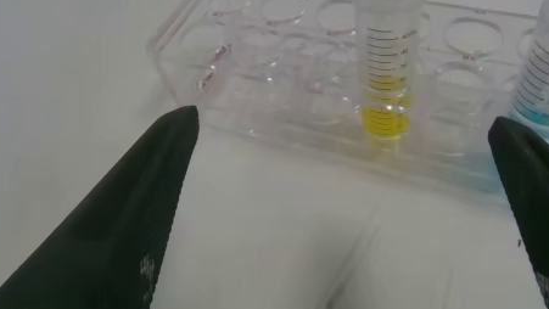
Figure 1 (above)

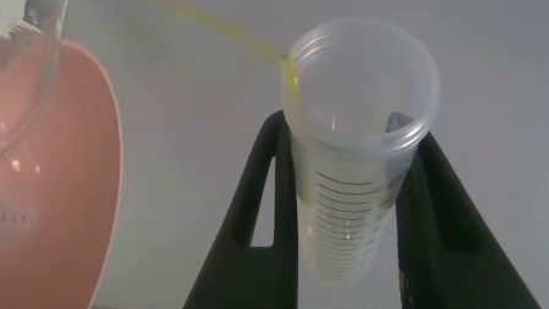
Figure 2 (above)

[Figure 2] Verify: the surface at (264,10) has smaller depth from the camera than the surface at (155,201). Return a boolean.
true
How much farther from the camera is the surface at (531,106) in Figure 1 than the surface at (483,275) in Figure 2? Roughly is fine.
103 mm
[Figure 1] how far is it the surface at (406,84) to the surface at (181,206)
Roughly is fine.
157 mm
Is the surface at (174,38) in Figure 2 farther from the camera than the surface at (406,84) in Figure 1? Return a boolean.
true
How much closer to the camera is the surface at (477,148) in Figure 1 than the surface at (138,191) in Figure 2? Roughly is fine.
83 mm
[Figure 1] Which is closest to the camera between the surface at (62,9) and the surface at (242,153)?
the surface at (242,153)
